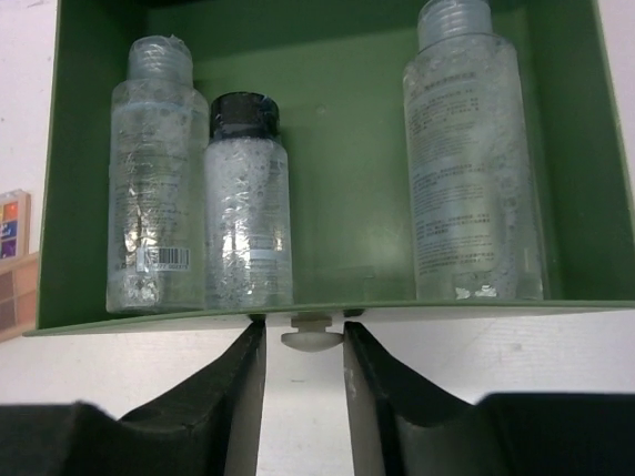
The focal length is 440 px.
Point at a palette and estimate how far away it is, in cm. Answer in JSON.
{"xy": [9, 285], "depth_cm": 39.2}
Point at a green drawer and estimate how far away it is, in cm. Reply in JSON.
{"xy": [330, 57], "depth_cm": 20.3}
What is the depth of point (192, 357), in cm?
33.8
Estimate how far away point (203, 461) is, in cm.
6.7
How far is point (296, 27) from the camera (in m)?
0.209
